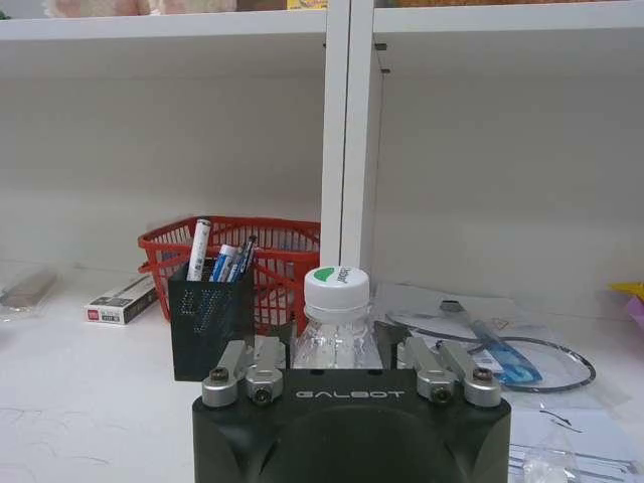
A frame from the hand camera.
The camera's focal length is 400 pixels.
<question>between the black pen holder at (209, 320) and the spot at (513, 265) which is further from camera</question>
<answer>The spot at (513, 265).</answer>
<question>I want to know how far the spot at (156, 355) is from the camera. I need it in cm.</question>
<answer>44.7 cm.</answer>
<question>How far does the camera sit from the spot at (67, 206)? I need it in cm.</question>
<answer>69.9 cm.</answer>
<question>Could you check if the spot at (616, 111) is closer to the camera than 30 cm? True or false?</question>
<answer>False.</answer>
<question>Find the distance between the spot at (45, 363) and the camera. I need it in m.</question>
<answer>0.426 m.</answer>
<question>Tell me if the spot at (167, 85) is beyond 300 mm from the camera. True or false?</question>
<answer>True.</answer>
